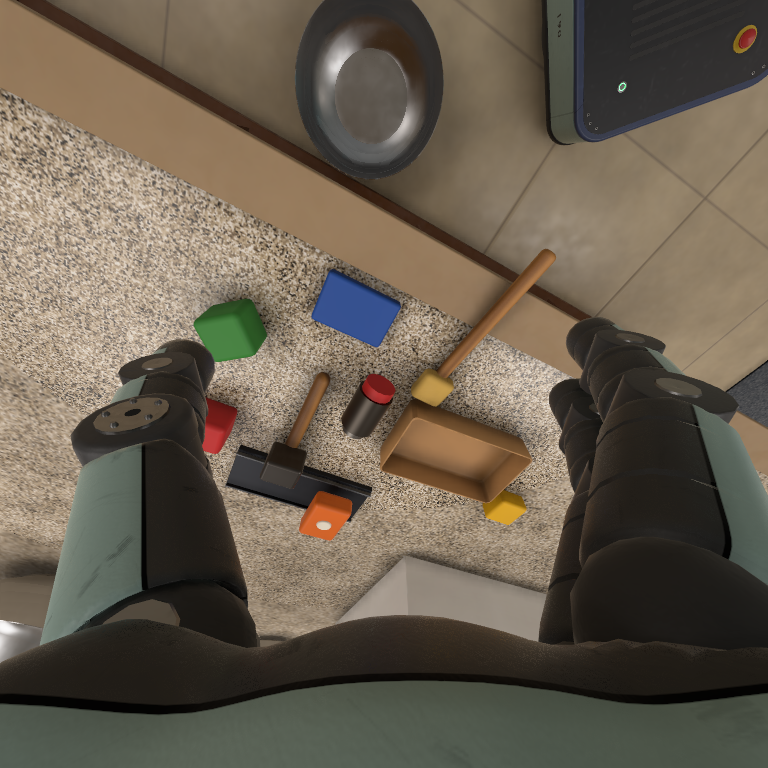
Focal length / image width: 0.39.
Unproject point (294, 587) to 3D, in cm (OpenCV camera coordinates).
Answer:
(-24.2, 55.0, 88.8)

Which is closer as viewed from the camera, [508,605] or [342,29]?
[508,605]

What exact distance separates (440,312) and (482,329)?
6.0 centimetres

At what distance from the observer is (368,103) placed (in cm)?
104.1

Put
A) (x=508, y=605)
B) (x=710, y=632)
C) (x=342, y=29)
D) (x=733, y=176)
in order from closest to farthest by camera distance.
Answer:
1. (x=710, y=632)
2. (x=508, y=605)
3. (x=342, y=29)
4. (x=733, y=176)

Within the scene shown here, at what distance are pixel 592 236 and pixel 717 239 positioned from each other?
486mm

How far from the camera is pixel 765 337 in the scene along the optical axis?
4.943 feet

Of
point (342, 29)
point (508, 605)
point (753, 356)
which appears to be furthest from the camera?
point (753, 356)

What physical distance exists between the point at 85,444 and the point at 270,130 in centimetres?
135.1

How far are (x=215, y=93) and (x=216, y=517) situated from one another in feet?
4.716

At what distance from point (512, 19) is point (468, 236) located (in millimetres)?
578

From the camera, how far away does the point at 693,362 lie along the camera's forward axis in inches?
62.33

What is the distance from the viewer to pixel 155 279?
1.371ft

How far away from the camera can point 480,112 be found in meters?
1.058

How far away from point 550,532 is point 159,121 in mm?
932

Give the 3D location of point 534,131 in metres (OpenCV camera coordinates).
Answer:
(0.497, -0.834, 1.085)

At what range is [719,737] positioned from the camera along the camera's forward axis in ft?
0.084

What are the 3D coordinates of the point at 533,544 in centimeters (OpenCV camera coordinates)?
(34.7, 37.3, 76.3)

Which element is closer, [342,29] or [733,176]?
[342,29]

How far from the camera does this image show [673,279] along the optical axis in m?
1.359

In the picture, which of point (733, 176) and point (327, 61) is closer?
point (327, 61)

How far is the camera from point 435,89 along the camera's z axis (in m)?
0.960

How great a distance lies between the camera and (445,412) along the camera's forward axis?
1.721 ft
